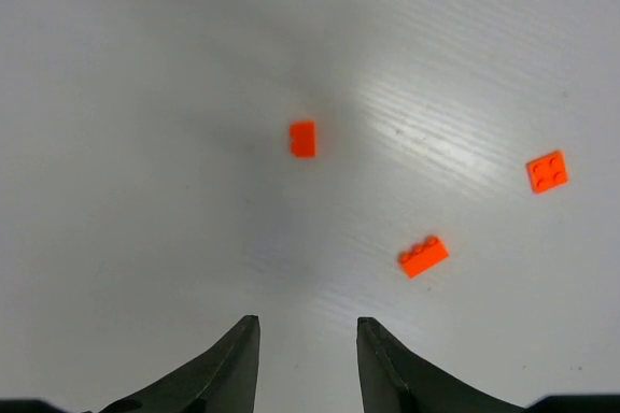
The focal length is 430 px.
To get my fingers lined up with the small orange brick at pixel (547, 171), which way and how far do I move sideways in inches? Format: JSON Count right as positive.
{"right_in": 4.6}
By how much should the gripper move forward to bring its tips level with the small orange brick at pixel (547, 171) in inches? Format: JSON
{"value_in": 3.3}
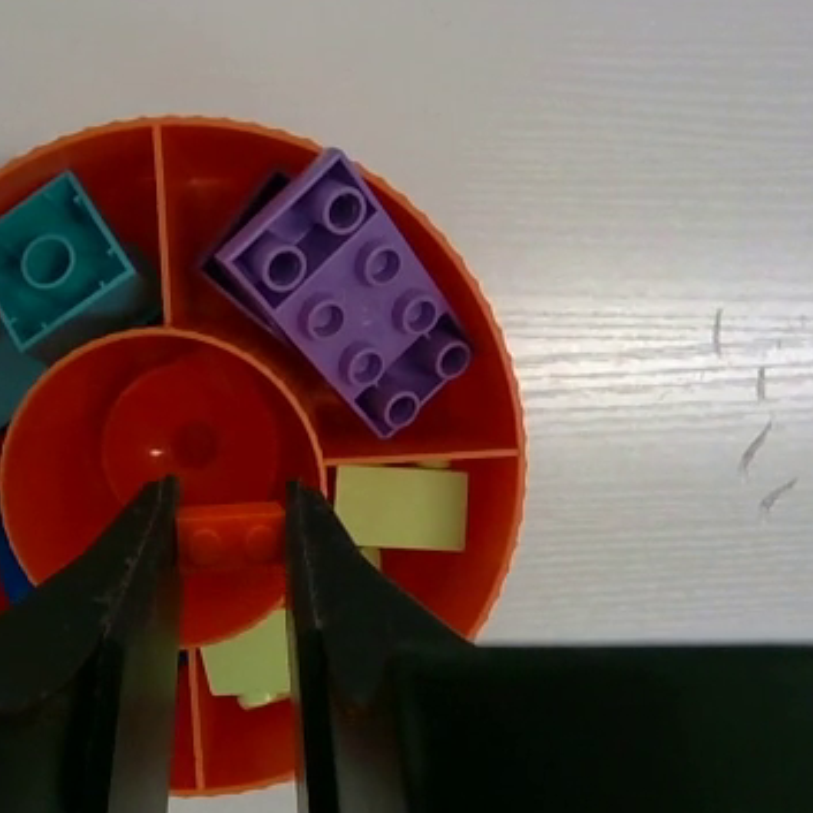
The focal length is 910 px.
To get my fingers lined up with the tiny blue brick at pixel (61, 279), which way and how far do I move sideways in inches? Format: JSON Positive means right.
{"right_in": -1.6}
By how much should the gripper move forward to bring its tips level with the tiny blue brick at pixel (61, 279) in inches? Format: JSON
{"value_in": 2.7}
